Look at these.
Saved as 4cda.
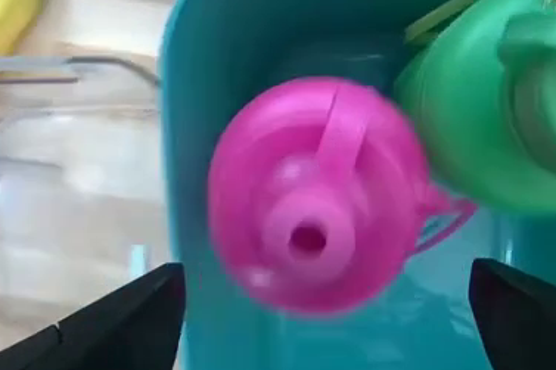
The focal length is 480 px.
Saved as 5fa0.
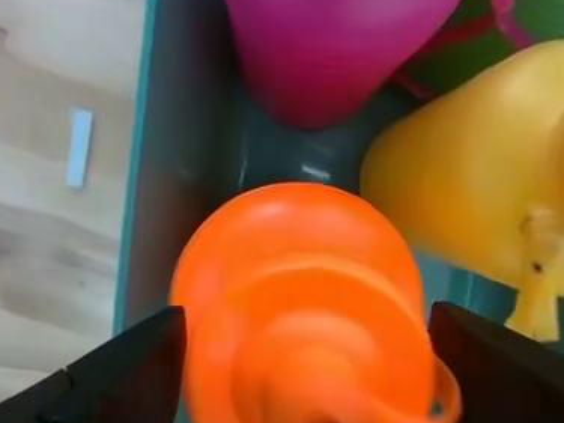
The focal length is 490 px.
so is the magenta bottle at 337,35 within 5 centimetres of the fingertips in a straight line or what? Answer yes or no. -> No.
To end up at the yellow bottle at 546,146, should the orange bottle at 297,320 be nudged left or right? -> Right.
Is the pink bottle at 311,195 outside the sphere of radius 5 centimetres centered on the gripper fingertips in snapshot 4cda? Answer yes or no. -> No.
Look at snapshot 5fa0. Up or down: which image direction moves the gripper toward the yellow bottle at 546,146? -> Up.
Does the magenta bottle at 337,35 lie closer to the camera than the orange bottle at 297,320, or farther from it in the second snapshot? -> Farther.
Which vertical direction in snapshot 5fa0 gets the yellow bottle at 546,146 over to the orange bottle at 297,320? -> Down.
